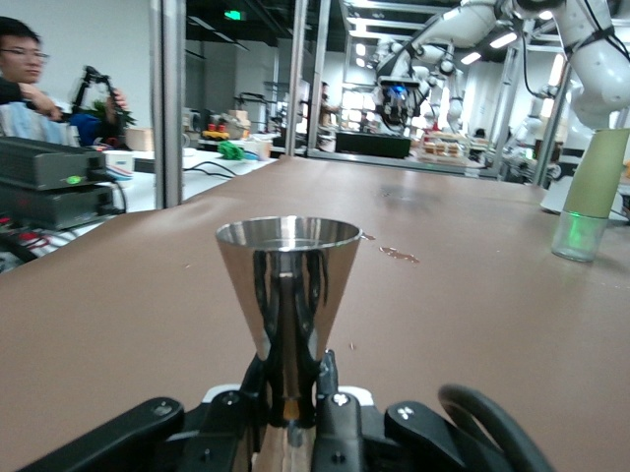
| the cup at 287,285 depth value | 0.101 m |
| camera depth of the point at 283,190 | 1.055 m |
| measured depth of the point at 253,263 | 0.100 m |
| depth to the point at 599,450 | 0.268 m |
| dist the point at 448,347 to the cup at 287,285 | 0.322 m |
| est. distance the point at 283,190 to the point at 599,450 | 0.888 m |
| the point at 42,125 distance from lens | 1.529 m |
